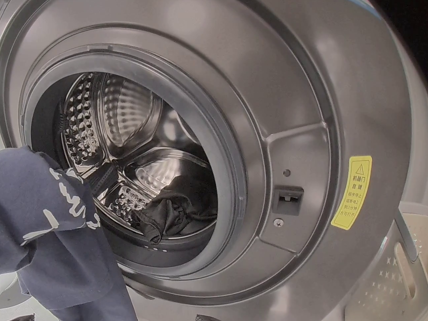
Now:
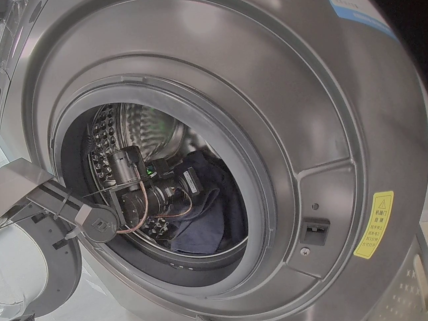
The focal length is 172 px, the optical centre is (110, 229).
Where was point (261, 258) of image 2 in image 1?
[233, 231]
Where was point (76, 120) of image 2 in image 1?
[47, 92]
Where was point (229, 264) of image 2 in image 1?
[202, 244]
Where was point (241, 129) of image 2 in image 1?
[206, 93]
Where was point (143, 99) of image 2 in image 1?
[108, 67]
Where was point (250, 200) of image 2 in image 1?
[218, 167]
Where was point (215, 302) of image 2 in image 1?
[186, 283]
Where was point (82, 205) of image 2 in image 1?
moved
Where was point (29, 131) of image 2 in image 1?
[0, 109]
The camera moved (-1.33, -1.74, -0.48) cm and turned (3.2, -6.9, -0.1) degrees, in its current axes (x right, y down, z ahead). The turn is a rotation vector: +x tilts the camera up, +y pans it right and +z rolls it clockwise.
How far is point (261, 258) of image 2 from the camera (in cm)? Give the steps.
In image 1: (233, 231)
Lens distortion: too large to triangulate
Depth ≈ 12.6 cm
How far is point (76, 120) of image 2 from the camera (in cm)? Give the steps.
In image 1: (47, 92)
Lens distortion: too large to triangulate
Depth ≈ 17.4 cm
